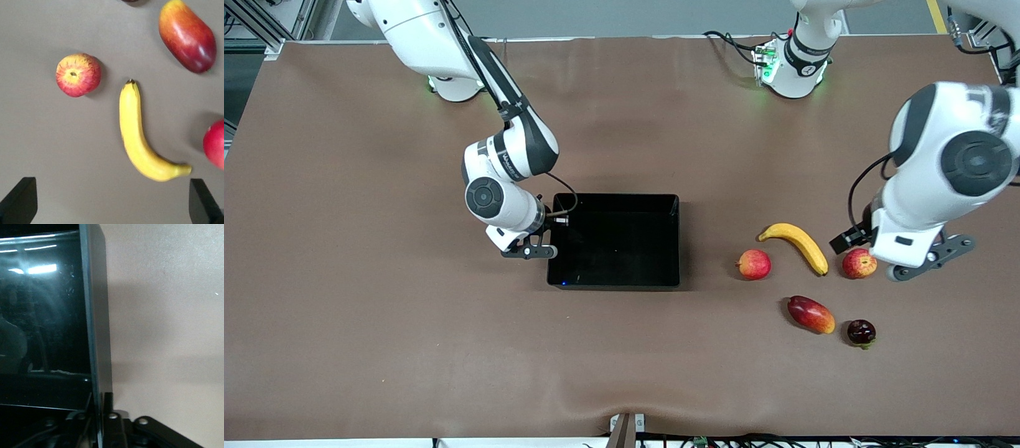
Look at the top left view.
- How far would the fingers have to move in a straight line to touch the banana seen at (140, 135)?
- The fingertips are 28.3cm from the banana seen at (140, 135).
